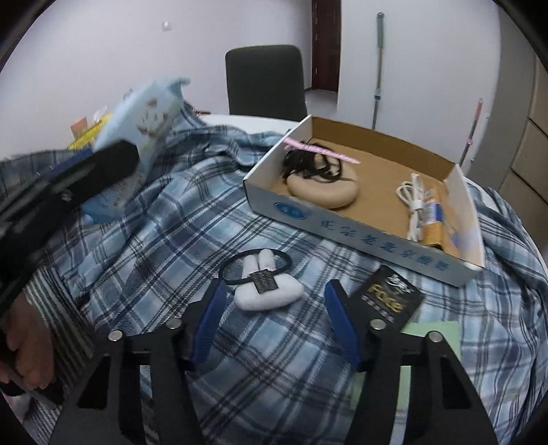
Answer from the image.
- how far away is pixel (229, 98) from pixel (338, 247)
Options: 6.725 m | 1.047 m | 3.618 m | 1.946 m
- 1.047 m
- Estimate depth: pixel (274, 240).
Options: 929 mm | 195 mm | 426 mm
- 195 mm
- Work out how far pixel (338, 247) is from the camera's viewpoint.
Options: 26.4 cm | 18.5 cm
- 18.5 cm
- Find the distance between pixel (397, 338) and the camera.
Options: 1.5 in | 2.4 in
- 2.4 in
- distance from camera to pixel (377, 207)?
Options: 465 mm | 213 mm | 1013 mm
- 213 mm
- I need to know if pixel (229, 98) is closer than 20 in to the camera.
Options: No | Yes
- No
